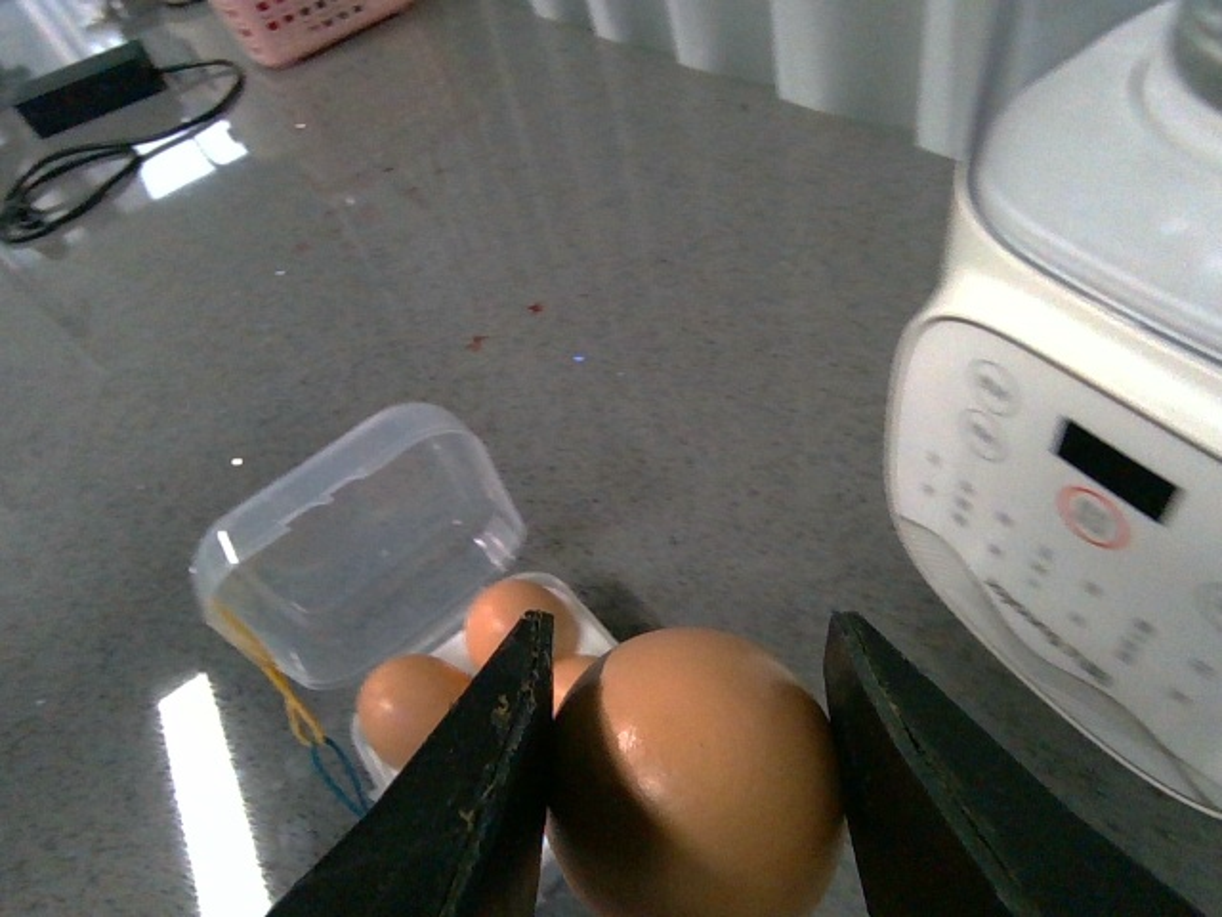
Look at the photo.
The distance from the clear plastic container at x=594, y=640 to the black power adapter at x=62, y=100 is 107.8 cm.
